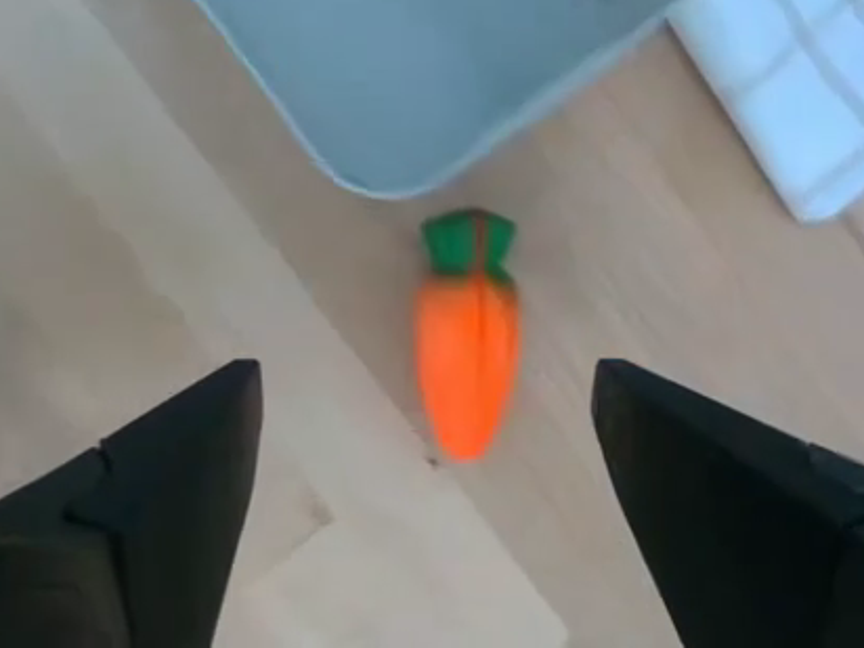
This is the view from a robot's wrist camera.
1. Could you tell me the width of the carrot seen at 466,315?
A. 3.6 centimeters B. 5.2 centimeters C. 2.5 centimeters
A
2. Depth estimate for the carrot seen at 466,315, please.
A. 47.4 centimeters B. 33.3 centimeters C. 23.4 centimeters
C
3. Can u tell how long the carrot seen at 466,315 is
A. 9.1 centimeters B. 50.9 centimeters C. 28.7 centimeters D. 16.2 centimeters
A
